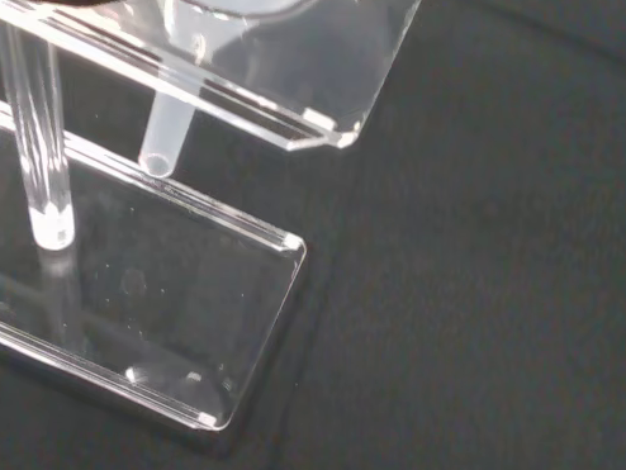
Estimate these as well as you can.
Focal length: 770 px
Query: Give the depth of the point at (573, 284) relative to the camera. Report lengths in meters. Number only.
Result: 0.380
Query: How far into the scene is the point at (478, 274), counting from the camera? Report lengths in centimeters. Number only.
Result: 37.0
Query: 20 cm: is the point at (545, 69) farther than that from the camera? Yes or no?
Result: Yes.
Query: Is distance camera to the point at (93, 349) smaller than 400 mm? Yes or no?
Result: Yes.
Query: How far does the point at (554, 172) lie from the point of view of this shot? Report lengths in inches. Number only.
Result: 16.2
